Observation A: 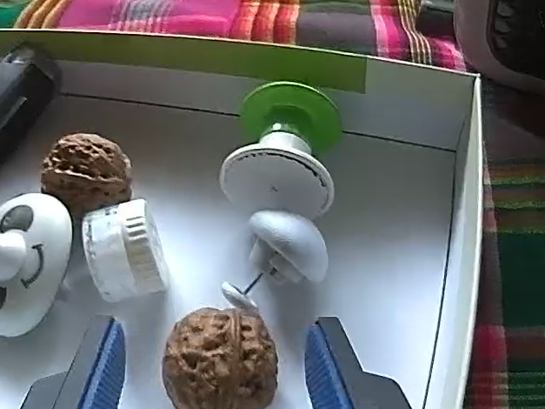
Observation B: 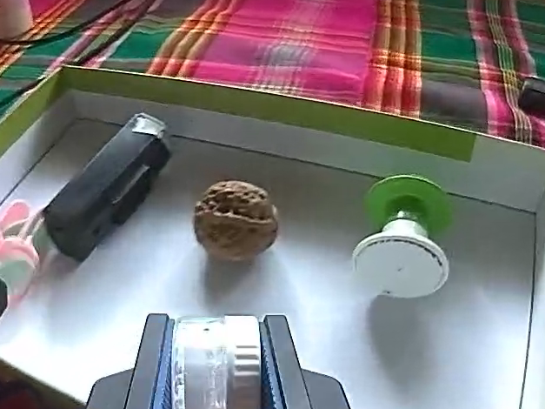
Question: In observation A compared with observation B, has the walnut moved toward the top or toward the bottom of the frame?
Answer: Toward the bottom.

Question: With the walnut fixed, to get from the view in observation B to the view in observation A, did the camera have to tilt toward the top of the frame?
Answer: Yes.

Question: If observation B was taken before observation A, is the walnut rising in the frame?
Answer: No.

